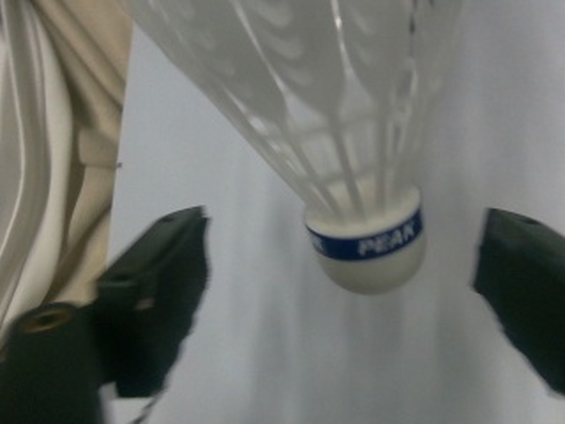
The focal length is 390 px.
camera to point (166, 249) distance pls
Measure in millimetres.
The depth is 80 millimetres.
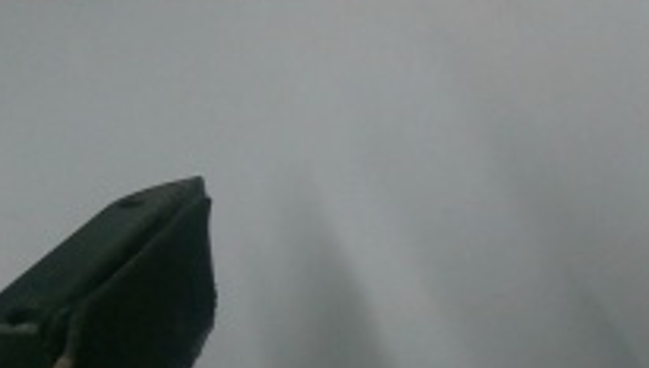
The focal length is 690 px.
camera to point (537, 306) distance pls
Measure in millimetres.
The depth is 129 millimetres.
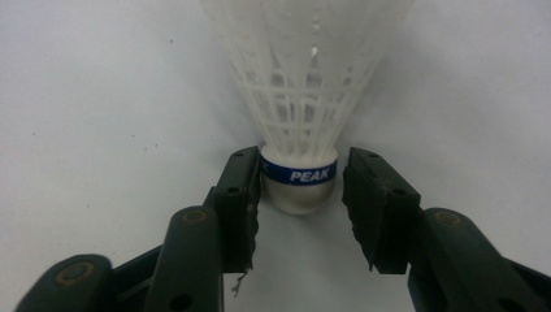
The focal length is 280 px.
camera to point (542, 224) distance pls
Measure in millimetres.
The depth is 118 millimetres.
